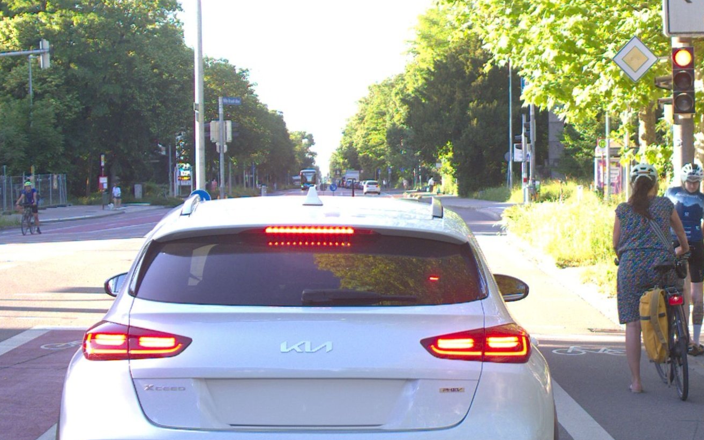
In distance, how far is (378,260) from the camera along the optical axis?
649 centimetres

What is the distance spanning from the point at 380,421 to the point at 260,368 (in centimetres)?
44

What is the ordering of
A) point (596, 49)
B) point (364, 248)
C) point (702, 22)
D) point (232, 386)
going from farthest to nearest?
point (596, 49), point (702, 22), point (364, 248), point (232, 386)

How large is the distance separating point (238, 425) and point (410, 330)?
0.66 metres

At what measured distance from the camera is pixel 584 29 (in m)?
23.5

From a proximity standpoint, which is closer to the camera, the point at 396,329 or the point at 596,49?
the point at 396,329

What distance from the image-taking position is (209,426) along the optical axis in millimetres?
6122

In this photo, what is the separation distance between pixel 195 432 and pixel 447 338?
0.91m

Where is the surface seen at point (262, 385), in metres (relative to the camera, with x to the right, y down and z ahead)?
(-0.30, 0.55, 6.12)

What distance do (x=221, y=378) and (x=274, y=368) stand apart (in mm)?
180

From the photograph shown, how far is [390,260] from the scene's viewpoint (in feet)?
21.4

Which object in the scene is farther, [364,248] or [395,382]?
[364,248]

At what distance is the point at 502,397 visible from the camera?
6.19 m

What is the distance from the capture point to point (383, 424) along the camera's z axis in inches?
238

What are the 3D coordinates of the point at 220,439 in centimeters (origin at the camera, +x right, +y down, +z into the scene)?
(-44, 73, 612)

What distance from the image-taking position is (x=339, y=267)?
21.3ft

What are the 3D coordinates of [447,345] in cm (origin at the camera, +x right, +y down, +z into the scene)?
(32, 42, 623)

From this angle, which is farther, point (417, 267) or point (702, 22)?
point (702, 22)

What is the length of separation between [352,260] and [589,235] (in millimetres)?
27324

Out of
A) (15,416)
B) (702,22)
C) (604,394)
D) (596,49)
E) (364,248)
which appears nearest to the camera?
(364,248)

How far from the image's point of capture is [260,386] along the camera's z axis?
6124 mm

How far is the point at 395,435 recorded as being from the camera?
610 cm

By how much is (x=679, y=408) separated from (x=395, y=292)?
23.3ft
